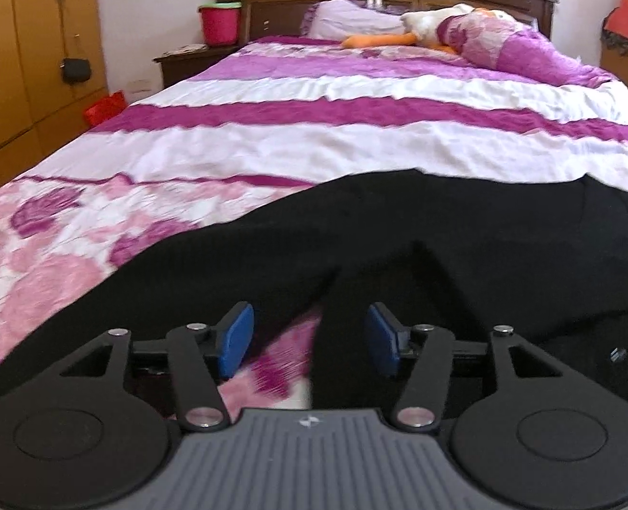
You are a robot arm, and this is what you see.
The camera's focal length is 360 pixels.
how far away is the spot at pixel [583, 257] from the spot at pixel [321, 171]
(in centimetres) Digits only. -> 29.6
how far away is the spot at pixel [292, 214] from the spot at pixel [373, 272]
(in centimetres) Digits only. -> 10.0
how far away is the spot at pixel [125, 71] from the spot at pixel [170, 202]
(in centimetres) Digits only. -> 239.7
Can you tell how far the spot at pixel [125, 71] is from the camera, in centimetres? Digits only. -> 204.0
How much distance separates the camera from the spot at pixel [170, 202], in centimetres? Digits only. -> 35.8
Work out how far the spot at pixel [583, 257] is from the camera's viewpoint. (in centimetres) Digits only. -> 25.7
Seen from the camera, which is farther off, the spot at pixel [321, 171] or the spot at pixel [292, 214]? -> spot at pixel [321, 171]
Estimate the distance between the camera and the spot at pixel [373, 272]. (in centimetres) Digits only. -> 25.0
